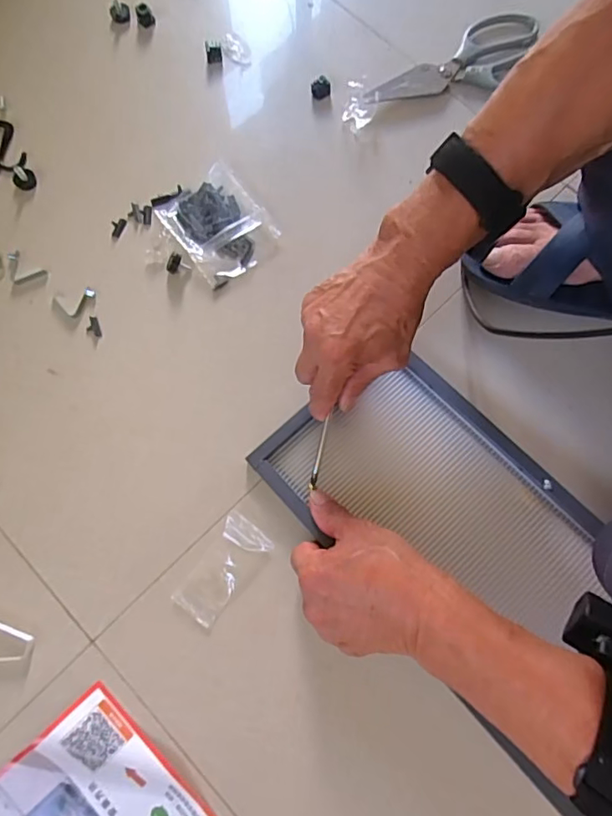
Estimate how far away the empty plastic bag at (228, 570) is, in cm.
43.6
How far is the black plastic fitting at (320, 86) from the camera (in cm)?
54.6
